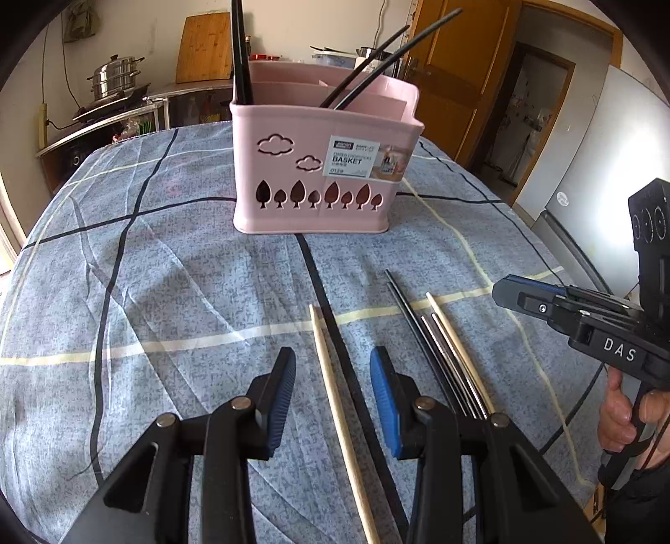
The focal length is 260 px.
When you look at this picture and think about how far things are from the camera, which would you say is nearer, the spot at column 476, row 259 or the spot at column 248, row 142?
the spot at column 248, row 142
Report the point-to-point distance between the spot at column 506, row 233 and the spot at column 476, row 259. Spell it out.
twelve centimetres
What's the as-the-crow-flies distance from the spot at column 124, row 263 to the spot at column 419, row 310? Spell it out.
twenty-four centimetres
